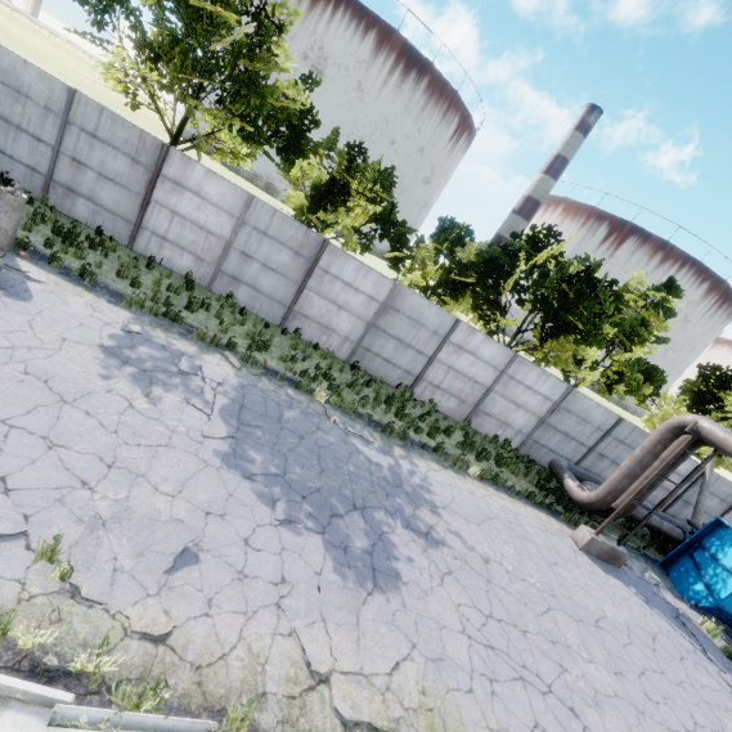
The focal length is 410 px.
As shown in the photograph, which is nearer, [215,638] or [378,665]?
[215,638]

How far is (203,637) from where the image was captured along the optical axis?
482 cm

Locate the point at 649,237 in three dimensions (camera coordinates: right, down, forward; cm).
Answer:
(5440, -2475, 8123)

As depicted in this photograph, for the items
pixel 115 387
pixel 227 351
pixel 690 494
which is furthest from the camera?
pixel 690 494

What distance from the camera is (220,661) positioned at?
15.4 feet

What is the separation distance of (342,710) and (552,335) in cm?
1685

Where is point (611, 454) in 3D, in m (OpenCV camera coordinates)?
(11.04, 4.00, 18.89)

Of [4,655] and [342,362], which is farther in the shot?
[342,362]

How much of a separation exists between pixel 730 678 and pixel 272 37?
23737 mm

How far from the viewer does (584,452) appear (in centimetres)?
1876

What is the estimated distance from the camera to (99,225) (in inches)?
530

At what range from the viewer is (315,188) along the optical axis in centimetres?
1732

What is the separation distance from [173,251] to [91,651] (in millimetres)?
12867

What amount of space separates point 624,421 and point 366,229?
6718cm

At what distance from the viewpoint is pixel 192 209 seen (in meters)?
13.7

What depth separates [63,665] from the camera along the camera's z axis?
3.84 meters

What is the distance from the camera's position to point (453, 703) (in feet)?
19.6

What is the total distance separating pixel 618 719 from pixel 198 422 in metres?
9.54

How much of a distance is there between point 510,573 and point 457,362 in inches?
335

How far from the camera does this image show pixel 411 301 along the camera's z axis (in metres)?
15.6

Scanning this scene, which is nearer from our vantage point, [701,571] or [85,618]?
[85,618]

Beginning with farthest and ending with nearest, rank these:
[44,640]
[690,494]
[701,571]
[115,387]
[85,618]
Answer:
[690,494]
[701,571]
[115,387]
[85,618]
[44,640]

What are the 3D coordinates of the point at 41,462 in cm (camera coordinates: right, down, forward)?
(-450, 134, 555)
